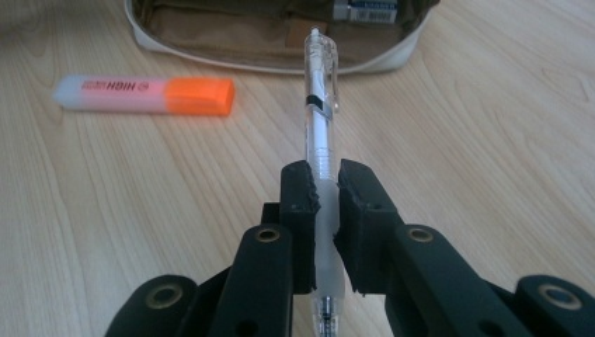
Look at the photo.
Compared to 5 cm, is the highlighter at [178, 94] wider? No.
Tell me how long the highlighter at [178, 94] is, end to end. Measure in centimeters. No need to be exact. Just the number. 12
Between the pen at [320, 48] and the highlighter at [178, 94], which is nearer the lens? pen
